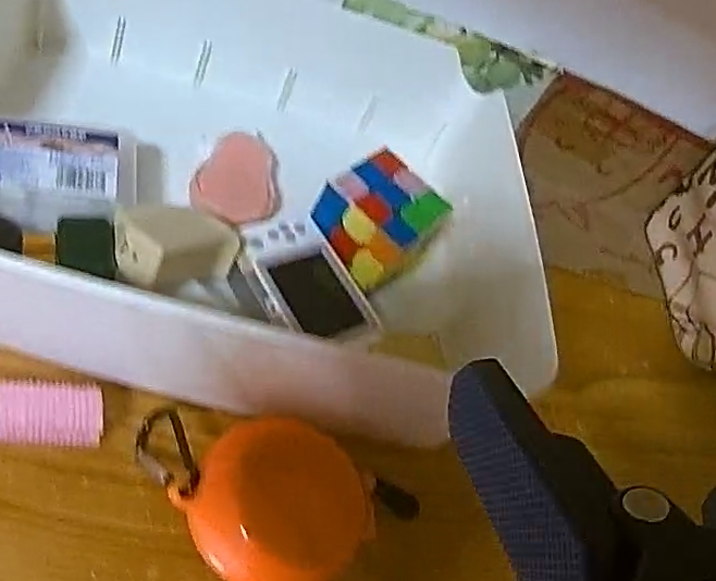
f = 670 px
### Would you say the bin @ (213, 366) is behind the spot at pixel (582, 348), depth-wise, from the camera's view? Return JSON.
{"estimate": false}

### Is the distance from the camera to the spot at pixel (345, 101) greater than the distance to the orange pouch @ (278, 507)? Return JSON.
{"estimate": true}

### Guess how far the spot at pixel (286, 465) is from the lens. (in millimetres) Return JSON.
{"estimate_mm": 255}

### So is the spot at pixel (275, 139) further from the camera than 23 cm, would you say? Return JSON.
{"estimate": true}

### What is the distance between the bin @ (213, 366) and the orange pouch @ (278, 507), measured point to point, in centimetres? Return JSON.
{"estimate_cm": 6.3}

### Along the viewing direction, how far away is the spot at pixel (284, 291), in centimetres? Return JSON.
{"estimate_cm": 32.5}

